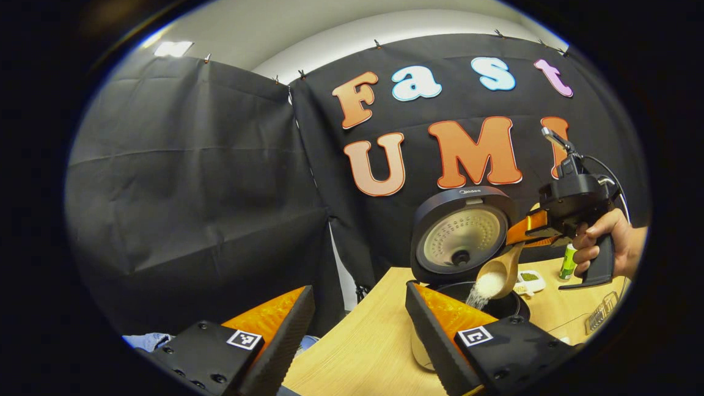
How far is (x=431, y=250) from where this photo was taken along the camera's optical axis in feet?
1.249

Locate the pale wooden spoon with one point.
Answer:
[500,274]

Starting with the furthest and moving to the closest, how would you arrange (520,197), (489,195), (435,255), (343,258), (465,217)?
1. (343,258)
2. (520,197)
3. (435,255)
4. (465,217)
5. (489,195)

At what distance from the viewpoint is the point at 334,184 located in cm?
110.5

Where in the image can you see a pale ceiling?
(329, 13)

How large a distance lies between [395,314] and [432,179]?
608mm

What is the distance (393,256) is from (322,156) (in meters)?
0.747

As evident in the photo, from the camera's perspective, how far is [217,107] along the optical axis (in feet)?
1.966

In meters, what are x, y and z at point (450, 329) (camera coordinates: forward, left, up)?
(0.070, -0.051, -0.077)

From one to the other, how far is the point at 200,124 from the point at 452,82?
3.469 feet

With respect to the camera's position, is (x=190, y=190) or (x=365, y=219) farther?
(x=365, y=219)

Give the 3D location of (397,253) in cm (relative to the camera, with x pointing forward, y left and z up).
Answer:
(96.9, -24.0, -32.9)

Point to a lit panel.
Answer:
[173, 48]

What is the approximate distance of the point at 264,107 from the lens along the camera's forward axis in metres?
0.880

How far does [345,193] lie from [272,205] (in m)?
0.429

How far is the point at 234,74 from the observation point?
2.179 feet

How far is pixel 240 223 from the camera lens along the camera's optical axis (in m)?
0.644

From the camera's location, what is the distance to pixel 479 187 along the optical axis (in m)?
0.294

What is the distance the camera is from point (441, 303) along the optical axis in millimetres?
102

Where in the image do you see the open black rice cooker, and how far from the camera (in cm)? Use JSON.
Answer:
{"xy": [461, 236], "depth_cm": 35.3}

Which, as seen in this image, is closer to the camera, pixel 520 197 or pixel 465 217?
pixel 465 217
